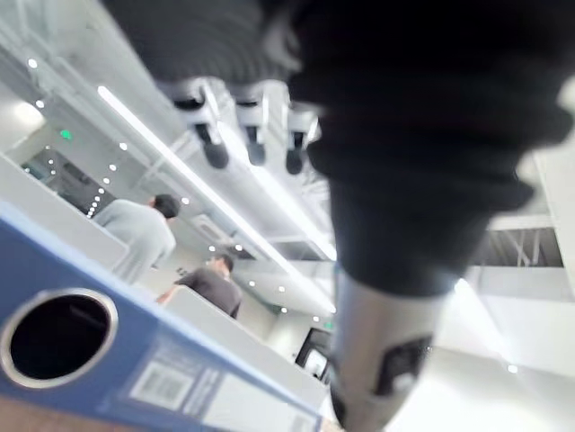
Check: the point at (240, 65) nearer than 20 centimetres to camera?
yes
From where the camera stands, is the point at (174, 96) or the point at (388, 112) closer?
the point at (388, 112)
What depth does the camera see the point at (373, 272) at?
approximately 6.7 centimetres
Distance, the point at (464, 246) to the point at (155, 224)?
approximately 141.0 centimetres
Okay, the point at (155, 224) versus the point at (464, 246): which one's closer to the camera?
the point at (464, 246)
